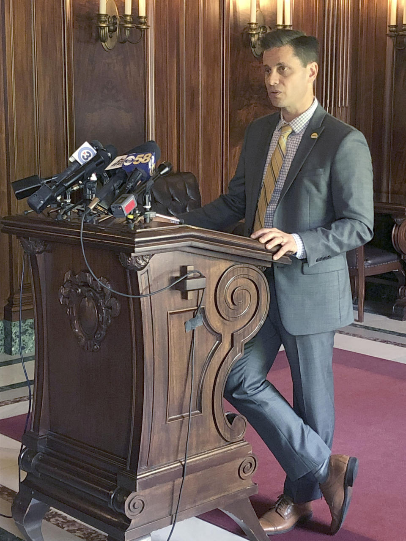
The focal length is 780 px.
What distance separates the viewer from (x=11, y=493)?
3.12 m

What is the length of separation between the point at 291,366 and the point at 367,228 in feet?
1.83

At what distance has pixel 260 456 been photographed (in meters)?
3.56

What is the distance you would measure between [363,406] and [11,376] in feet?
6.83

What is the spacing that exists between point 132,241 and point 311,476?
1.27 m

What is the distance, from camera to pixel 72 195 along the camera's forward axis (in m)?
5.10

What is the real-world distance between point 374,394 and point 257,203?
2.01m

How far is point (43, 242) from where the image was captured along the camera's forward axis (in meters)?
2.50

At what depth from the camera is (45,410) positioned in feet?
8.49

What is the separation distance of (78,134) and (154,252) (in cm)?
343

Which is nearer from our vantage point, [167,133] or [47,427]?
[47,427]

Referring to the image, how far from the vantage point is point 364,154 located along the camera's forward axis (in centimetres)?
267

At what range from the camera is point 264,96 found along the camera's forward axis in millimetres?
6418

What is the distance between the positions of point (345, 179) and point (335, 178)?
4cm

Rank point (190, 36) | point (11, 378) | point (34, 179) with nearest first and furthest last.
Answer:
1. point (34, 179)
2. point (11, 378)
3. point (190, 36)

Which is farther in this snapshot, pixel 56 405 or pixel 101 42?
pixel 101 42

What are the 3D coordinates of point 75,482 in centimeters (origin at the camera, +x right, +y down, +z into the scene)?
(-39, 65, 239)

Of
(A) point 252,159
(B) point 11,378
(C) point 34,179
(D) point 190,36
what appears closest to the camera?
(C) point 34,179

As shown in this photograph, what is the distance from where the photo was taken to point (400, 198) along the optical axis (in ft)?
22.6

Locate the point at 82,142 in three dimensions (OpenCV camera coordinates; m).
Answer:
(-0.84, -0.89, 5.41)

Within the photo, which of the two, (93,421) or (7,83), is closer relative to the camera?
(93,421)

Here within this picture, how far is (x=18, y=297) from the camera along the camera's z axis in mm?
5105

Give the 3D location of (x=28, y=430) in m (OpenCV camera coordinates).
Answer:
(-0.59, 0.54, 2.62)
